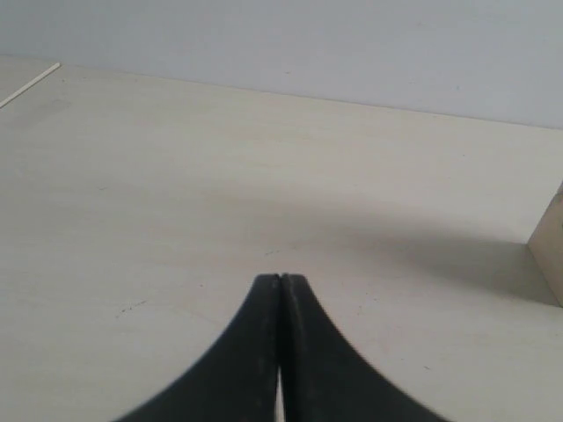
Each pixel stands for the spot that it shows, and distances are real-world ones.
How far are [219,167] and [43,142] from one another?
19.6 cm

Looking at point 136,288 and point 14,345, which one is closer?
point 14,345

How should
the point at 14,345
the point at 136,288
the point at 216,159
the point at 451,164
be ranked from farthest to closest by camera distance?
the point at 451,164 > the point at 216,159 > the point at 136,288 > the point at 14,345

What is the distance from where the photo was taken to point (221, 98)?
631 mm

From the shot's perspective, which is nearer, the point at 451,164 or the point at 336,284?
the point at 336,284

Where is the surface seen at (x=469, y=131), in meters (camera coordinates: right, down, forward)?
(0.271, -0.086, 0.625)

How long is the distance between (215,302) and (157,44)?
454 millimetres

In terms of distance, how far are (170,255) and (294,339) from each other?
29.5 cm

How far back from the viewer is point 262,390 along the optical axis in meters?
0.066

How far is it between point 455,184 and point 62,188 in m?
0.421

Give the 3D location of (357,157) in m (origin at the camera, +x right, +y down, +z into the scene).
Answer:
(0.095, -0.041, 0.528)

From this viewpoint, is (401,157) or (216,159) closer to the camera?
(216,159)

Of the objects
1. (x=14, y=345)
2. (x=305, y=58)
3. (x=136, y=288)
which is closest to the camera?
(x=14, y=345)

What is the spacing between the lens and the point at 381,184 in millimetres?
486

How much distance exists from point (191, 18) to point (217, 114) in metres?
0.147

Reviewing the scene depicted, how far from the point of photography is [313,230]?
0.406m

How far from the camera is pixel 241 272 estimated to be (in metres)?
0.353

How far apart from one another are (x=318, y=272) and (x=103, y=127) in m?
0.327

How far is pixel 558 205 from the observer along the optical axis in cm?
38.6

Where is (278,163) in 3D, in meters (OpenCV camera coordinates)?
(-0.002, -0.032, 0.498)

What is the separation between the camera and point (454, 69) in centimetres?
61.9

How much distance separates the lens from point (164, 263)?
0.354m

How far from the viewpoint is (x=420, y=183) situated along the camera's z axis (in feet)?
1.633
